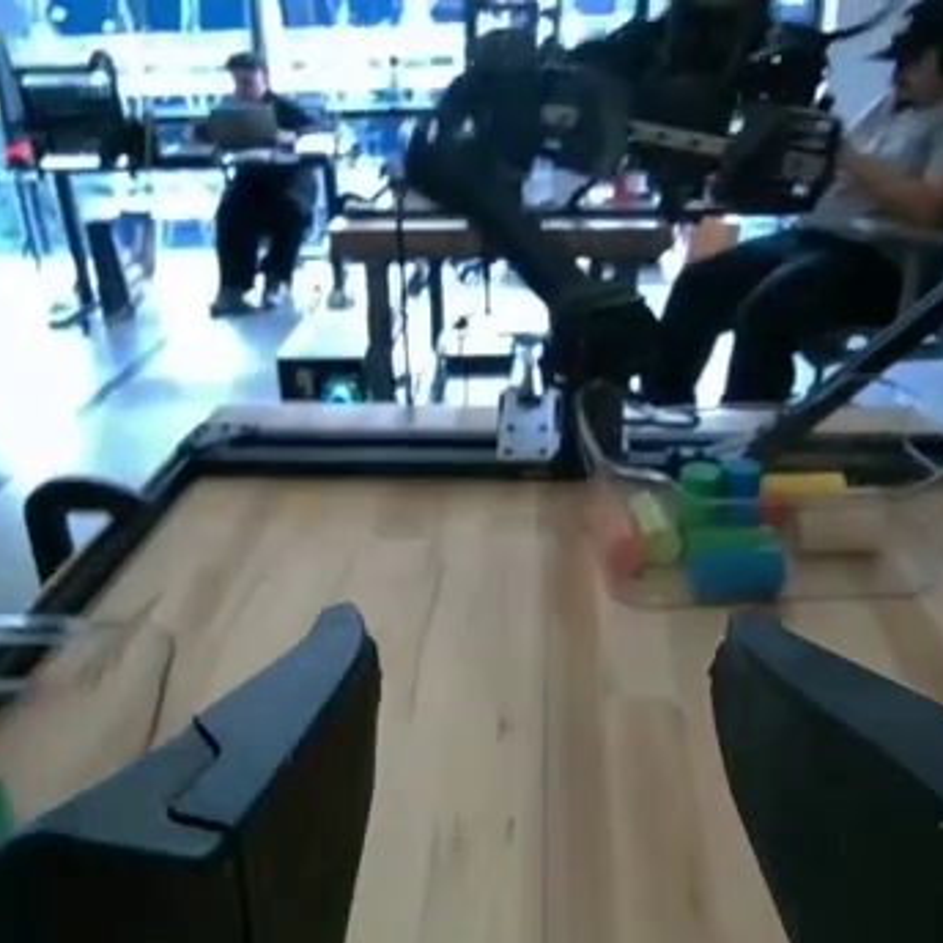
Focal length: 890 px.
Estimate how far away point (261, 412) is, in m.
0.965
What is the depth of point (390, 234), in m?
1.982
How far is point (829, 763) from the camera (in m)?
0.077
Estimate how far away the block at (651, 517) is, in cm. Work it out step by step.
Actual size ≈ 5.6 cm
Edges: (641, 494), (670, 559)
Size in the image = √((670 - 641)² + (559 - 494)²) = 71 px
Distance from the camera = focal length × actual size / size in the image = 890 × 5.6 / 71 = 70.2 cm
